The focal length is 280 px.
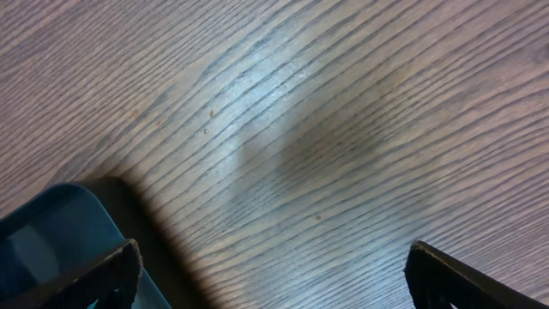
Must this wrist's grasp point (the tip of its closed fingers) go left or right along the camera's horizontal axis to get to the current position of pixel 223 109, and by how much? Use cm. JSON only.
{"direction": "left", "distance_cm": 3.6}

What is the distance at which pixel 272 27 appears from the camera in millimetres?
196

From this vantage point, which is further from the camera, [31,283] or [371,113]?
[31,283]

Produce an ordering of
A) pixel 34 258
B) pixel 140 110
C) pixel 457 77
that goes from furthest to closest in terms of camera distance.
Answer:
pixel 34 258 > pixel 140 110 > pixel 457 77

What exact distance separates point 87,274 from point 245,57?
16.8 cm

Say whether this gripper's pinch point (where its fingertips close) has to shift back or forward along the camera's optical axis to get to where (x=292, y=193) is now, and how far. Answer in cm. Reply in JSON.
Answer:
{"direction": "forward", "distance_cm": 12.2}

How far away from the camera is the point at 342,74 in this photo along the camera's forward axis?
19.7cm

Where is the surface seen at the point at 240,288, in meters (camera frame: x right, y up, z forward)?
(-0.027, -0.115, 0.236)

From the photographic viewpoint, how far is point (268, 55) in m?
0.20

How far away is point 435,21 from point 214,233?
22.5cm

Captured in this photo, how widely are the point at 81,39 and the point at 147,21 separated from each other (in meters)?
0.05

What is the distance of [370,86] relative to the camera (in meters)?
0.20

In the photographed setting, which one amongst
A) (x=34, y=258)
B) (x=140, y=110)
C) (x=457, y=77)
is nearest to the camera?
(x=457, y=77)

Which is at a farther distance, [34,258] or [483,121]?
[34,258]

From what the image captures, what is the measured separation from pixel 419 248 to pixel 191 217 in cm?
18.1

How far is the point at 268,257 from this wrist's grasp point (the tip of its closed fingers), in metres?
0.14

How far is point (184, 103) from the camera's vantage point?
211 millimetres

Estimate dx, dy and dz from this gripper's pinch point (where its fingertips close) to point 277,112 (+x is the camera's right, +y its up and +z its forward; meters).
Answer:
(0.004, 0.065, 0.112)

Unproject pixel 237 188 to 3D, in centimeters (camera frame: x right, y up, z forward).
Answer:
(-2.7, -2.8, 22.0)

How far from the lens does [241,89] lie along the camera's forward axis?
20.6 cm

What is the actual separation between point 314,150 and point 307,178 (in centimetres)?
2.2

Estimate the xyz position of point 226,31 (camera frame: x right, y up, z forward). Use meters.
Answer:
(-0.032, 0.088, 0.199)

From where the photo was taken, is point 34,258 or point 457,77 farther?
point 34,258

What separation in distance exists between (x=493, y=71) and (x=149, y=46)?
244mm

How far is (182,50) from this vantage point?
0.670 ft

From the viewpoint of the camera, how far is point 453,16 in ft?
0.61

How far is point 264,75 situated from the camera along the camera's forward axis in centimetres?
20.3
